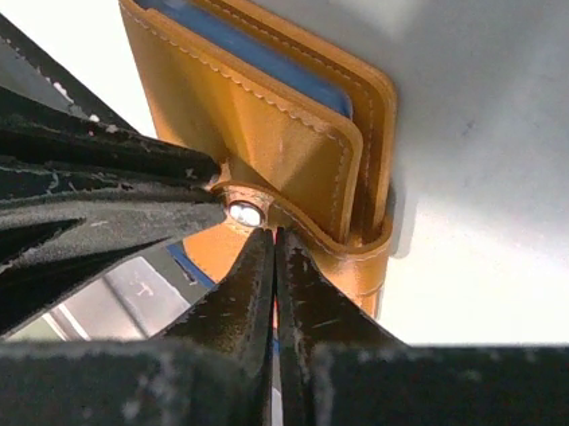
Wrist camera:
<question>Camera distance of the point at (198,93)? No need to be exact.</question>
<answer>~13 centimetres.</answer>
<question>At what distance from the camera does the point at (413,153) appear? No need to be exact.</question>
<answer>~12 centimetres.</answer>
<question>How far is the point at (100,362) from where the picture was taken? No need to be exact.</question>
<answer>~3 centimetres.</answer>
<question>Estimate the distance between the camera and the point at (218,125). No need to be exact.</question>
<answer>~14 centimetres.</answer>
<question>What distance is the point at (366,387) from the camera at? No need to be exact.</question>
<answer>~3 centimetres.</answer>
<question>what depth is the point at (367,290) at
No need to be exact.</question>
<answer>~14 centimetres.</answer>
